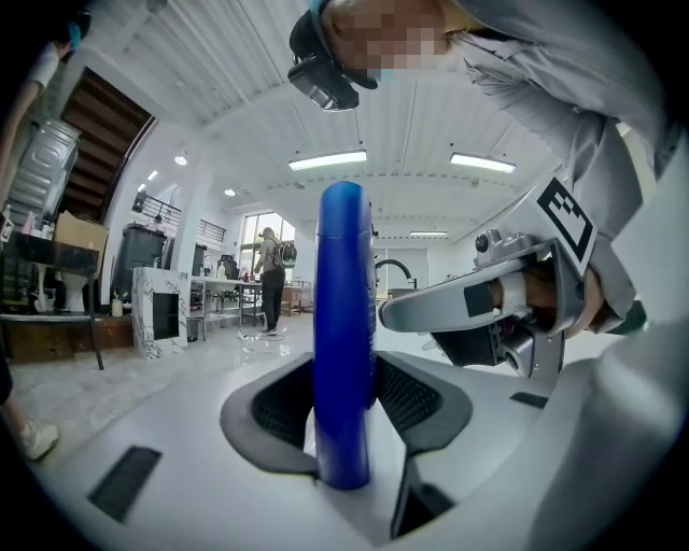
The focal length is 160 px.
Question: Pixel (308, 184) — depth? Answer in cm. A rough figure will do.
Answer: Somewhere near 306 cm.

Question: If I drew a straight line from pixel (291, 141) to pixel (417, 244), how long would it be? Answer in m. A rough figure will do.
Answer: About 4.83 m apart.

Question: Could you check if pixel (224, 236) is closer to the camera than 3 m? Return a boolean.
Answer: False

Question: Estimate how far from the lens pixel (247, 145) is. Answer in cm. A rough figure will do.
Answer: About 193 cm from the camera.

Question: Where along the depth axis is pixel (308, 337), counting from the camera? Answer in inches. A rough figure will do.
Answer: I'd say 90 in.

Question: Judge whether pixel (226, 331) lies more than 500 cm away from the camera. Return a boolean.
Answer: False

